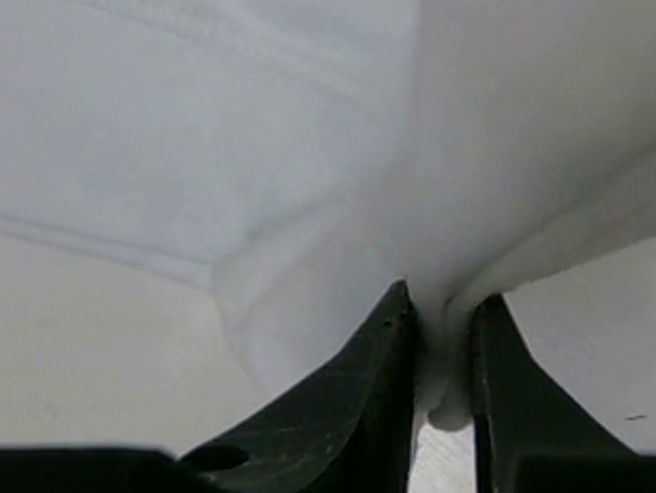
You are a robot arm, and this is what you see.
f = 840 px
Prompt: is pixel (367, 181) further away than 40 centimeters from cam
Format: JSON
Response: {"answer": false}

